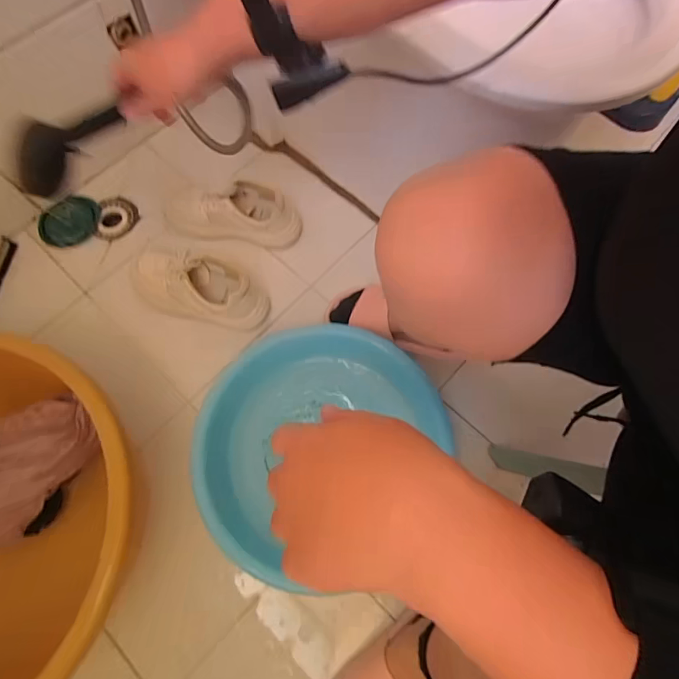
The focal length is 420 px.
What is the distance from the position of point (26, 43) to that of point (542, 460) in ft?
3.156

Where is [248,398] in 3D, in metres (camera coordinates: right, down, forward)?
(-0.142, 0.092, 0.657)

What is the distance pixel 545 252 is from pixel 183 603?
67.4cm

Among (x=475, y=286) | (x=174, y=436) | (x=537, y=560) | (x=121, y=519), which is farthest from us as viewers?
(x=174, y=436)

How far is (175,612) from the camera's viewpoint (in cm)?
61.2

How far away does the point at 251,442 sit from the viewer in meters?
0.664

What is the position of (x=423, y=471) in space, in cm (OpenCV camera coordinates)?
(3.8, 6.0, 18.9)

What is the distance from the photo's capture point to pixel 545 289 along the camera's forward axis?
27.1 cm

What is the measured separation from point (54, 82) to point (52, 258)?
0.296 m

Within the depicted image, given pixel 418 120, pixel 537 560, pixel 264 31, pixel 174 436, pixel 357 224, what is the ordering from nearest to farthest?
pixel 537 560 → pixel 264 31 → pixel 418 120 → pixel 174 436 → pixel 357 224

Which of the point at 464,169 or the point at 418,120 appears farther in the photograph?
the point at 418,120

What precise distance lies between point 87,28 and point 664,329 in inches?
34.97

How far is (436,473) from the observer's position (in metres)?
0.187

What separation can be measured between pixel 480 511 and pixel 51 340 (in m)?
0.789

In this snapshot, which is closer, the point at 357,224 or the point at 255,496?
the point at 255,496

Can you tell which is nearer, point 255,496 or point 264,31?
point 264,31

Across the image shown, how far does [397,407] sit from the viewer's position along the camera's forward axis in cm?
67.9

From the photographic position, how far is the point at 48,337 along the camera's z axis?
0.726 metres

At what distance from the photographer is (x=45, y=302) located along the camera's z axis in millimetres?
750

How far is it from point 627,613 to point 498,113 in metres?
0.500

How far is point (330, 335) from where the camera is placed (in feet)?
2.072

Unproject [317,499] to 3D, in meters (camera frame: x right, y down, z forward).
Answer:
(-0.010, 0.076, 0.199)

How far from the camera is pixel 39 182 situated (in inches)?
20.49
